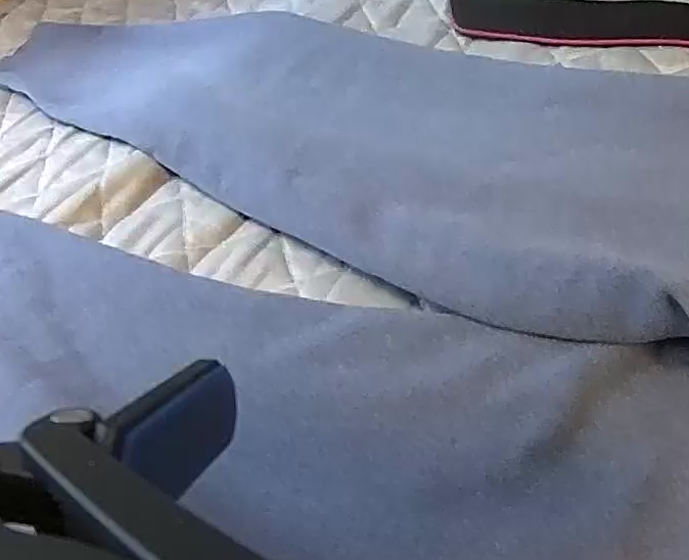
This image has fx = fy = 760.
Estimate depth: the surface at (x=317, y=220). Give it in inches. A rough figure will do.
14 in
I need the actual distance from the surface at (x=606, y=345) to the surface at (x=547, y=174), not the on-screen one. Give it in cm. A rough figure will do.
13 cm
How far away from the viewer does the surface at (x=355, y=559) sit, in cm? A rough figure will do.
22 cm
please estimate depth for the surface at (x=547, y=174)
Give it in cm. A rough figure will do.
35 cm
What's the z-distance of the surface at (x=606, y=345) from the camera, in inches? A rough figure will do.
10 in
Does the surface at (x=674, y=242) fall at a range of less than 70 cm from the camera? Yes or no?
yes
